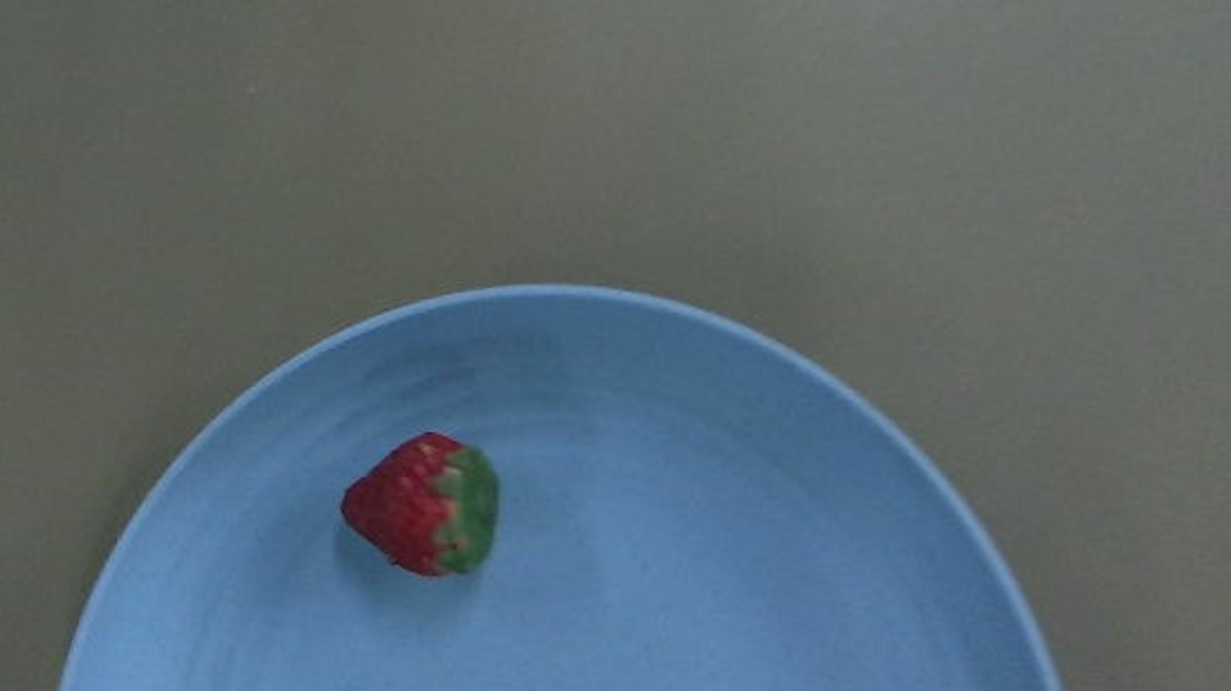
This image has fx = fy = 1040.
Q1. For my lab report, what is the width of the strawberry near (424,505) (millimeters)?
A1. Approx. 33 millimeters

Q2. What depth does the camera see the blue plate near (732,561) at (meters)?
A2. Approx. 0.250 meters

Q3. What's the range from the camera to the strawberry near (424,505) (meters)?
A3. Approx. 0.243 meters

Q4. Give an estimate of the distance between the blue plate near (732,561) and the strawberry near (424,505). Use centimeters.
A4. Approx. 7.5 centimeters

